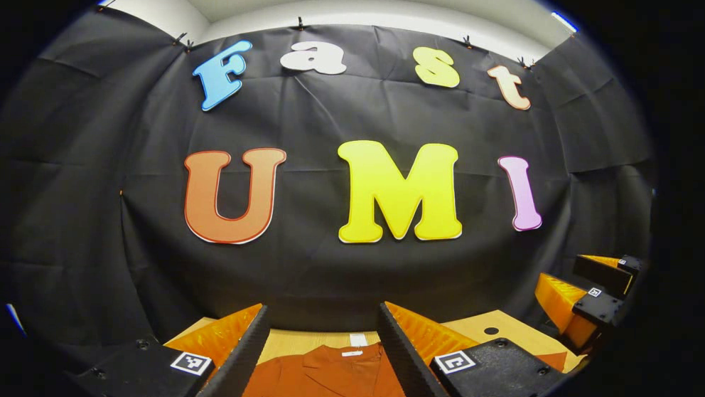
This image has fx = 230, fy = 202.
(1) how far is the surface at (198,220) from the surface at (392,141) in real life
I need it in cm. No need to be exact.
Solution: 59 centimetres or so.
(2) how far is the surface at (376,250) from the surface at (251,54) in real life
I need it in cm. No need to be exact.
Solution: 86 centimetres or so.
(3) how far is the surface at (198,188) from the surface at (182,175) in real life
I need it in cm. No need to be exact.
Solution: 8 centimetres or so.
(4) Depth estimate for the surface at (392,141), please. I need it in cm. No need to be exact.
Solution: Approximately 61 centimetres.
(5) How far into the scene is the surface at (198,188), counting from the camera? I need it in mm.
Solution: The depth is 534 millimetres.
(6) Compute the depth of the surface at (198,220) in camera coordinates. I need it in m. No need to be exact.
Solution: It's about 0.52 metres away.
